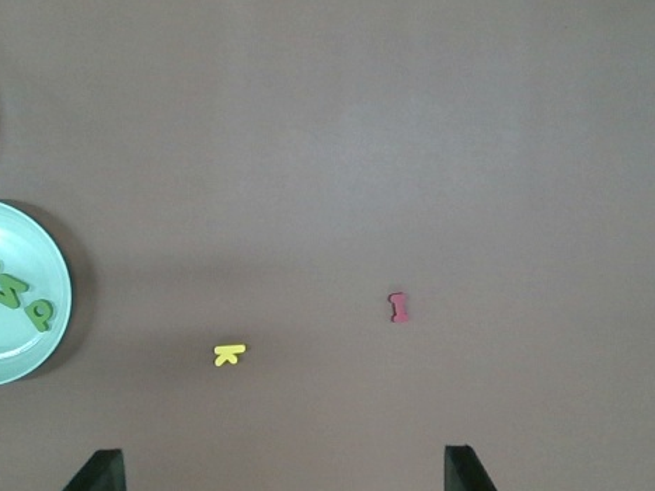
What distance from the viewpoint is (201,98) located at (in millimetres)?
577

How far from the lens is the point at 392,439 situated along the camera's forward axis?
62.2 centimetres

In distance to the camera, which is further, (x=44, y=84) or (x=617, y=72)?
(x=617, y=72)

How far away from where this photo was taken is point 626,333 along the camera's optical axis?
63.0cm

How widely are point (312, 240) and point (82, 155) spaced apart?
26.1 centimetres

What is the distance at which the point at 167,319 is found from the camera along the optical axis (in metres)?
0.593

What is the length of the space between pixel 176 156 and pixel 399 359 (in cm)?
33.3

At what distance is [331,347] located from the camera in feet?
1.994

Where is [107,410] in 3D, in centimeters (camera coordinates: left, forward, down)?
(24.6, 59.7, 18.4)

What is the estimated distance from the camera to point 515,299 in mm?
618

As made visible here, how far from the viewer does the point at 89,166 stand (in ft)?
1.886

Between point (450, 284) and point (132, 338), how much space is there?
0.359 m

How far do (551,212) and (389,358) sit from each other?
0.807ft

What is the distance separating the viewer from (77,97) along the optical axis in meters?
0.569

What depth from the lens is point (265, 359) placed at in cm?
60.4

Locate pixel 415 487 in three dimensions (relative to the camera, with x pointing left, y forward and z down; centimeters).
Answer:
(-10.3, 62.8, 28.4)

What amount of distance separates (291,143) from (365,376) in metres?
0.272

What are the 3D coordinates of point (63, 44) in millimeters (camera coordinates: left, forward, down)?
(275, 563, -210)

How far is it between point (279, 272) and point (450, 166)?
0.222 meters
